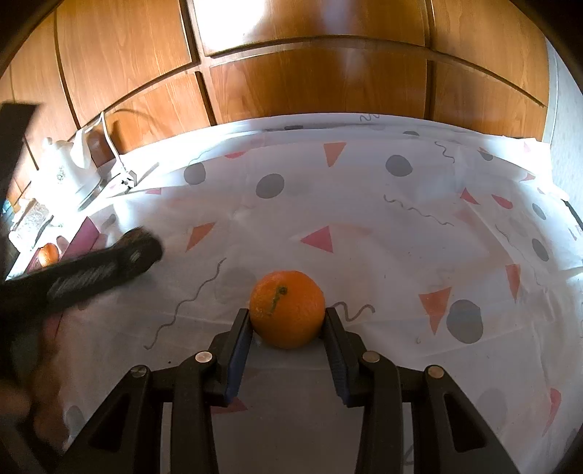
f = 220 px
How much distance separates the camera from pixel x=415, y=116?
a) 0.484 metres b) 0.288 metres
b) 0.288 metres
Taking depth into account, what's the distance between pixel x=375, y=336 and pixel x=415, y=116?
a) 0.378 metres b) 0.245 metres
a) 0.378 metres
For my depth test, please say which of pixel x=375, y=336 and pixel x=370, y=152 is the farther object.
a) pixel x=370, y=152 b) pixel x=375, y=336
a) pixel x=370, y=152
how far away is pixel x=396, y=358 from the camera in this shot
a) 0.054 metres b) 0.099 metres
b) 0.099 metres
